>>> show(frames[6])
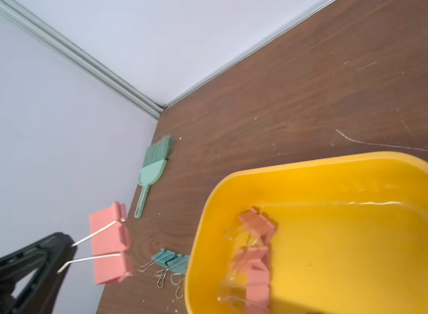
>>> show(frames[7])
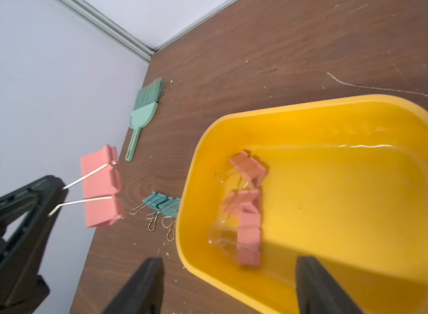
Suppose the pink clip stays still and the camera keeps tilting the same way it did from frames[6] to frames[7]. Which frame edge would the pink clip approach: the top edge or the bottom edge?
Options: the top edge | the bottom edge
the top edge
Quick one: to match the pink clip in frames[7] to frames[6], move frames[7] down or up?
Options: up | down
down
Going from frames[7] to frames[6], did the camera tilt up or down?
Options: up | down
up
